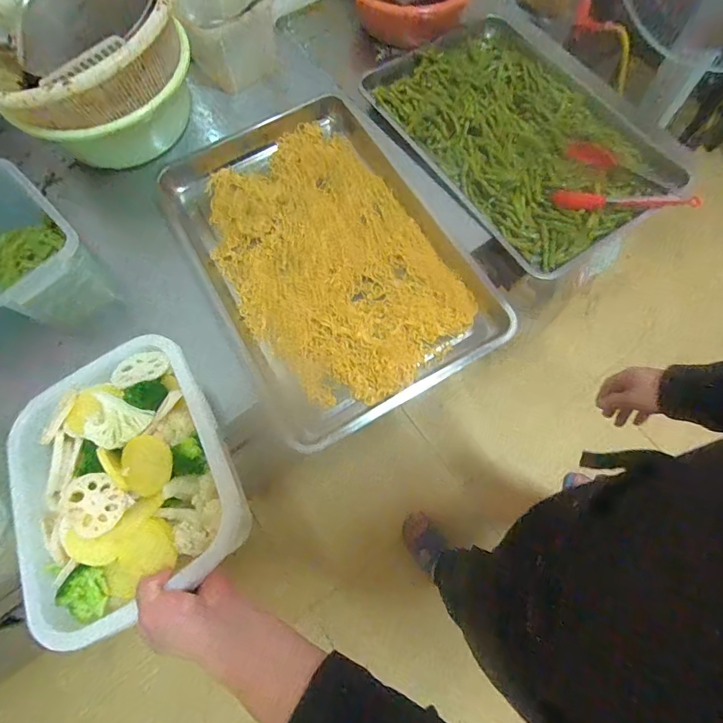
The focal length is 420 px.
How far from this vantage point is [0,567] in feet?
1.67

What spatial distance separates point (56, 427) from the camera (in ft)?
1.70

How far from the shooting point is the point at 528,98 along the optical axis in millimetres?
855

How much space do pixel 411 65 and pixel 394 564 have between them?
1.33m

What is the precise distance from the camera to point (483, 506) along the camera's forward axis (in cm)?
137.0

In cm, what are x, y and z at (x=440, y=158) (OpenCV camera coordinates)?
(15.2, -39.2, 81.7)

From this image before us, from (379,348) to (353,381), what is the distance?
0.07 m

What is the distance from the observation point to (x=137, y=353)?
1.836 ft

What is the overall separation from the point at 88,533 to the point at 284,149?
2.267 ft

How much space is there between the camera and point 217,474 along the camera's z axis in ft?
1.56

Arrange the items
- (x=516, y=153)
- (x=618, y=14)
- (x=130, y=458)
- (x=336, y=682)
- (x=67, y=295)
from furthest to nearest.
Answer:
1. (x=618, y=14)
2. (x=516, y=153)
3. (x=67, y=295)
4. (x=130, y=458)
5. (x=336, y=682)

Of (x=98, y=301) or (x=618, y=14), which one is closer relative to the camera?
(x=98, y=301)

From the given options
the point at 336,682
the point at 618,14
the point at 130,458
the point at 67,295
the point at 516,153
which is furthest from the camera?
the point at 618,14

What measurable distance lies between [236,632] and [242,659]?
0.02 m

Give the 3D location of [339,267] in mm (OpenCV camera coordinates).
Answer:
(-38, -158, 710)

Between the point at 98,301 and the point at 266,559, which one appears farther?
the point at 266,559

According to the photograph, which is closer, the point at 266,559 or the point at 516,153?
the point at 516,153

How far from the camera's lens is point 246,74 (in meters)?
0.82

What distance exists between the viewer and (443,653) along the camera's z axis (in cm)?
117.1

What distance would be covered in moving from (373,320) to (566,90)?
65.1cm

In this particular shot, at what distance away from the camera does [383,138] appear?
797mm

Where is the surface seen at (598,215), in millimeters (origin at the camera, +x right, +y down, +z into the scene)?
(407, -251, 727)

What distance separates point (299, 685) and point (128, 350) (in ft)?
1.43
